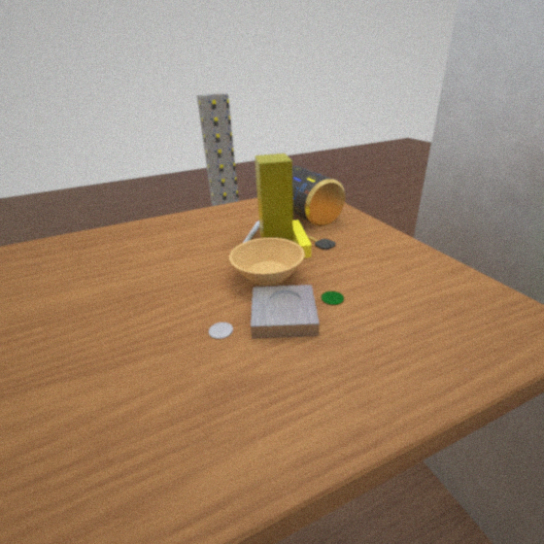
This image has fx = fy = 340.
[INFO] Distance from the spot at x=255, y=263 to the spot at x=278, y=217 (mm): 78
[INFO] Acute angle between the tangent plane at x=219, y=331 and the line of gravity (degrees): 90
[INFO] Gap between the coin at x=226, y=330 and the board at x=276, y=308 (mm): 19
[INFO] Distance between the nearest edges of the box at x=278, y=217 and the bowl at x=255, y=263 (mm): 33
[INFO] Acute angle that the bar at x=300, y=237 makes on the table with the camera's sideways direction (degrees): 82
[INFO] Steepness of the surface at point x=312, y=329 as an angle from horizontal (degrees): 90
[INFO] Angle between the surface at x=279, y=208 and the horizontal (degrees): 90
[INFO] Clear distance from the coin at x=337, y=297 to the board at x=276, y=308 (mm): 10
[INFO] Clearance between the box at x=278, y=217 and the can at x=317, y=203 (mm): 24
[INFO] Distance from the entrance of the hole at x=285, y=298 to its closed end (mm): 3
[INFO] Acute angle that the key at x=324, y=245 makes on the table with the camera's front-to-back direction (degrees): 38
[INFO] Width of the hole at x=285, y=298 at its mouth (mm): 32
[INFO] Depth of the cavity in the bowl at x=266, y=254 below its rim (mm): 24
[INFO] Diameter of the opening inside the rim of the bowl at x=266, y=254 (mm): 83
